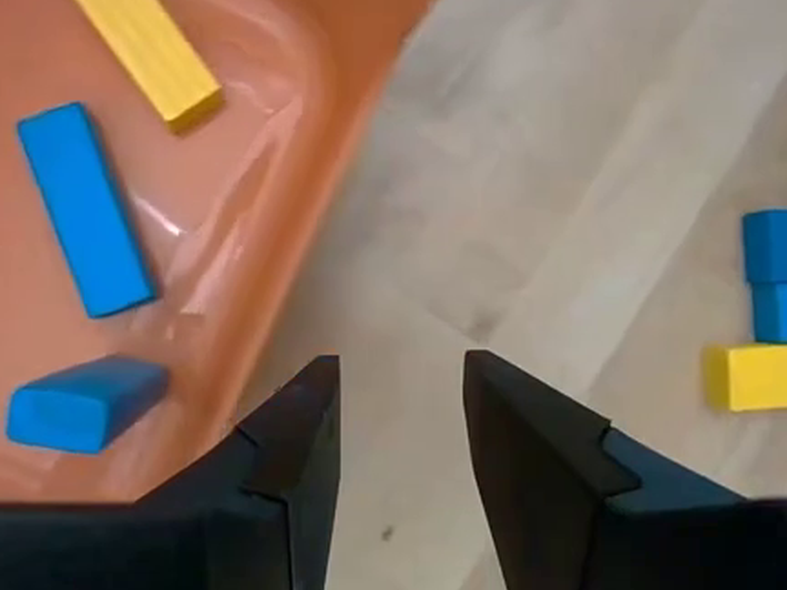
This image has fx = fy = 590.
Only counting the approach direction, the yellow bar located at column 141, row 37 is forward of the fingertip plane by 0.132 meters.
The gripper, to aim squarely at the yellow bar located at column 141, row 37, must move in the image up.
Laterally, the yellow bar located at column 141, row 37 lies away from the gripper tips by 0.083 meters left.
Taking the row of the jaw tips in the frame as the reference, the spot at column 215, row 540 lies below it.
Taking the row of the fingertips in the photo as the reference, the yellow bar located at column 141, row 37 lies above it.
